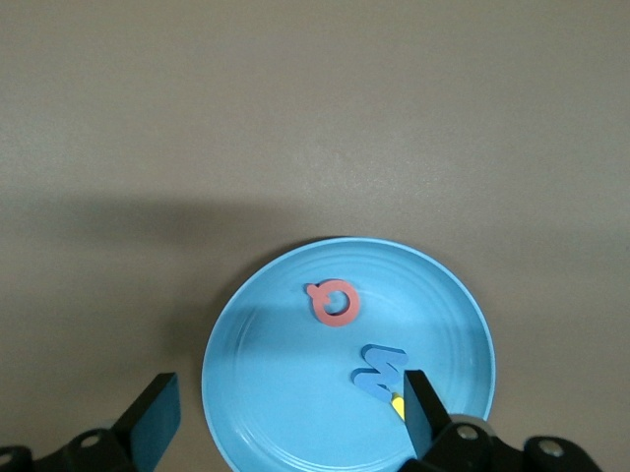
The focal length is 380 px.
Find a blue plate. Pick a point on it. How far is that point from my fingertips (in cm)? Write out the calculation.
Where the fingertips would meet: pixel (291, 376), depth ≈ 16.4 cm
Blue plate: pixel (266, 374), depth ≈ 26.3 cm
Forward = object depth - fingertip depth = 26.3 - 16.4 = 9.9 cm
Right of the fingertips ≈ -2.4 cm
Down from the fingertips ≈ 3.5 cm
Straight-line distance = √(forward² + right² + down²) = √(9.9² + (-2.4)² + 3.5²) = 10.8 cm
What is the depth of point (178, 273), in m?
0.260
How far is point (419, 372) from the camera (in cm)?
14.5
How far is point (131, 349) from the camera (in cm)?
26.2
